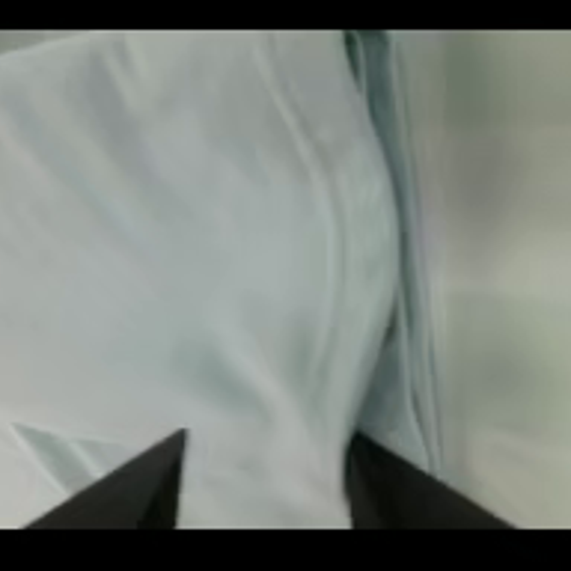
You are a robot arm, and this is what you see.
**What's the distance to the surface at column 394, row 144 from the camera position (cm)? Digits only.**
16.7

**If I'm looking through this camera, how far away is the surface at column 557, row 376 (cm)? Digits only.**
17.3

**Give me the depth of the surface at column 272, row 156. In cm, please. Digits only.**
18.4

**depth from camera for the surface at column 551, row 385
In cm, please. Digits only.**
17.6

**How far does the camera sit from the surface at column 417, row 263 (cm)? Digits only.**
17.9

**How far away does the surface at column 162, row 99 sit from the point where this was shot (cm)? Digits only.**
19.4

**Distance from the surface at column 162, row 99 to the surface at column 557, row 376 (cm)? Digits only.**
12.9

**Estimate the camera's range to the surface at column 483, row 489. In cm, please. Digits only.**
20.4

